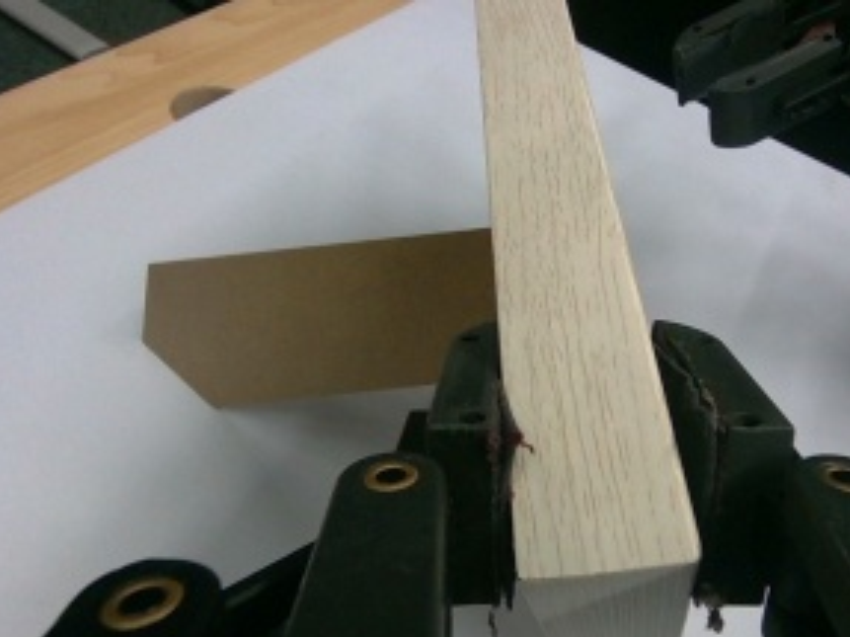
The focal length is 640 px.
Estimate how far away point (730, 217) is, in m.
0.426
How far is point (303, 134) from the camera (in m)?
0.378
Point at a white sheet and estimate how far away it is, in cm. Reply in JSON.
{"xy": [75, 478], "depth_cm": 23.4}
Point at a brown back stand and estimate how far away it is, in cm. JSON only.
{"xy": [309, 315], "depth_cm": 23.4}
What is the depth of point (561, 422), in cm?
8.0
